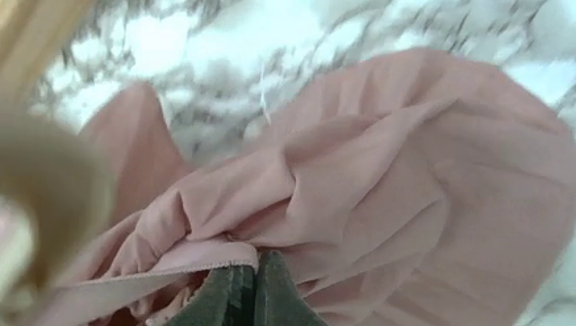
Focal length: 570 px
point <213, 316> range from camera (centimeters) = 9.5
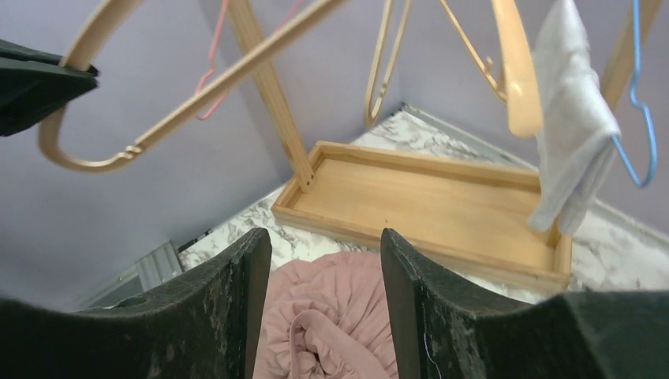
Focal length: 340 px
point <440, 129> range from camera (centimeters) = 89.8
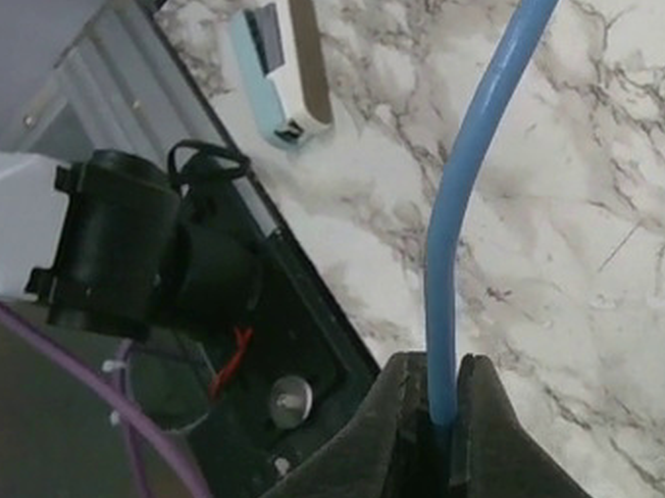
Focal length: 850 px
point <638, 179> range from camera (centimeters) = 39.2
